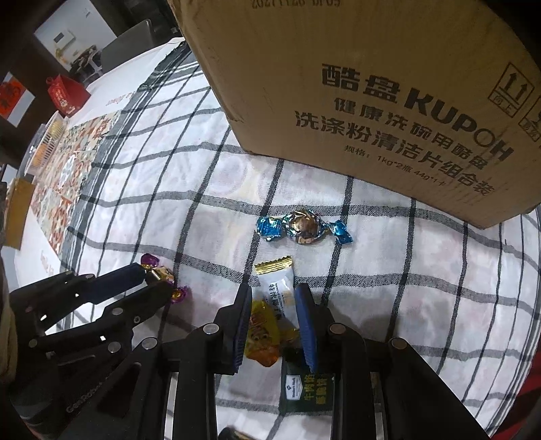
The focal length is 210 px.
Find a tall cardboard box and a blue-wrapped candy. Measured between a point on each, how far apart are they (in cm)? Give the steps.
Tall cardboard box: pixel (416, 98), depth ≈ 5.8 cm
Blue-wrapped candy: pixel (305, 226), depth ≈ 13.2 cm
Offset in the image plane ≈ 6.5 cm
Depth offset = 13.2 − 5.8 = 7.4 cm
Total distance = √(offset in the image plane² + depth offset²) = √(6.5² + 7.4²) = 9.8 cm
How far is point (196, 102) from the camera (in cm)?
20.7
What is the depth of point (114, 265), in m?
0.172
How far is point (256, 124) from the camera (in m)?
0.123
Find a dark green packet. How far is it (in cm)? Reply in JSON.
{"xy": [305, 391], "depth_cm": 10.8}
